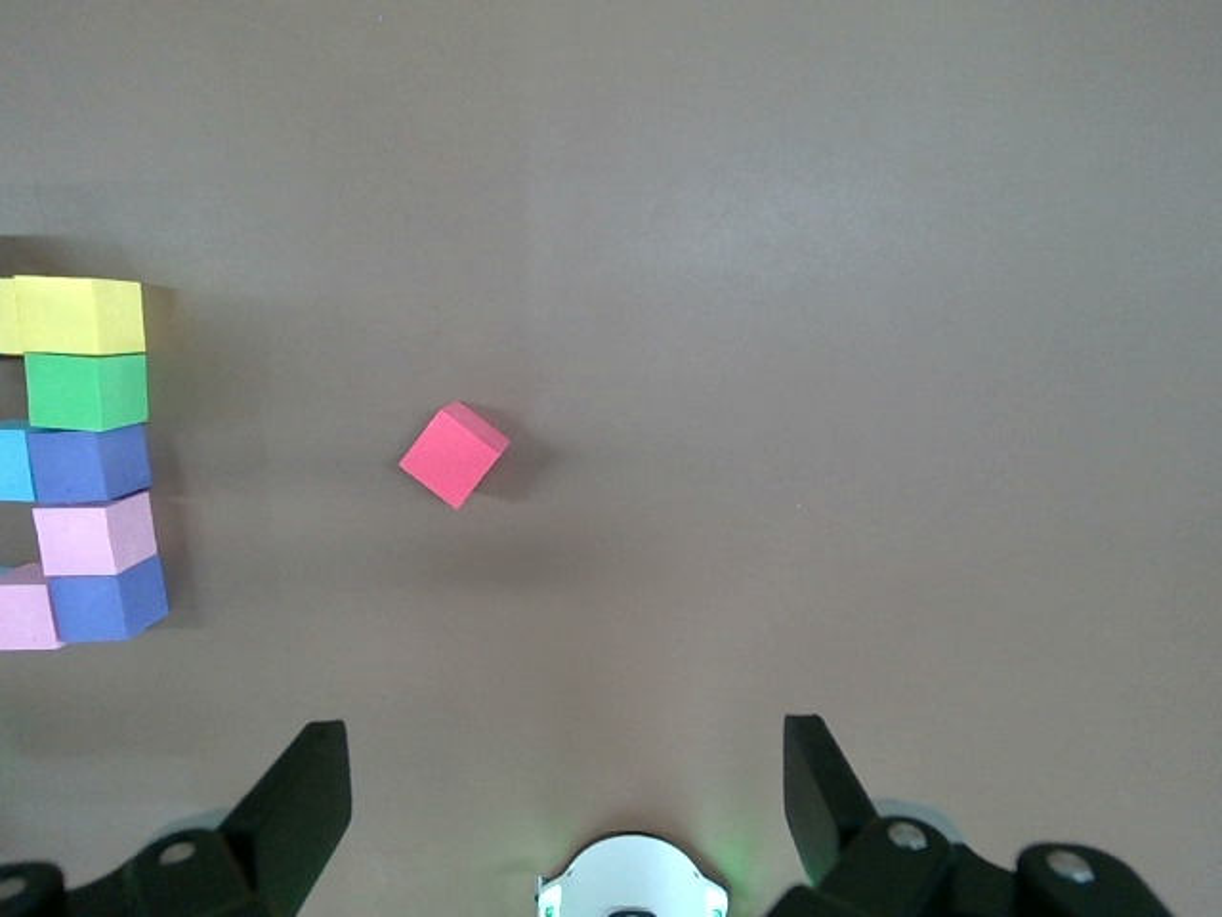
(1) For the quickest grab of the purple block at (121,606), should the gripper parked at the right or left edge of the picture be used?
Solution: left
(2) Suppose I rotate this shot 90° clockwise to make it portrait. Will the yellow block at (65,314) sit higher or lower in the frame than the pink block at (455,449)?
Solution: higher
(3) To slide the purple block at (121,606) to the horizontal centre of the photo, which way should it move, left or right?
Solution: right
(4) After img = np.flipud(img), which side of the pink block at (455,449) is the yellow block at (65,314) on, right or left?
Solution: left
(5) If the green block at (79,392) were dragged vertically to the bottom of the photo, would the bottom-right quarter contain it?
Solution: no
